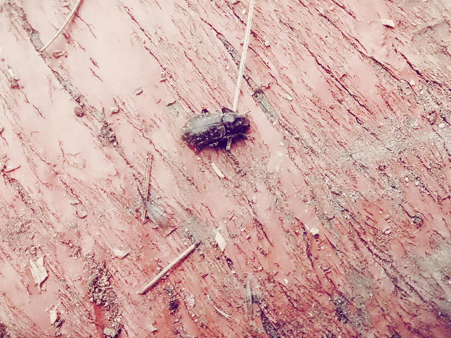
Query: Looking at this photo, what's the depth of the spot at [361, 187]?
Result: The camera is 111 millimetres from the spot at [361, 187].
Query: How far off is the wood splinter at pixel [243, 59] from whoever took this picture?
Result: I'd say 119 millimetres.
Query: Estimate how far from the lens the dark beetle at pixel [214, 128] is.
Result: I'd say 107 millimetres.
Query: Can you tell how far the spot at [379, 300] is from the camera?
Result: 105 millimetres or so.
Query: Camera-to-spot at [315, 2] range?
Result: It's 122 millimetres away.
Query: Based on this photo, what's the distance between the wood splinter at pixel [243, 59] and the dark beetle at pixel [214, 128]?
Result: ~24 millimetres
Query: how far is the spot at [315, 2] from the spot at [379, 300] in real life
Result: About 83 millimetres.
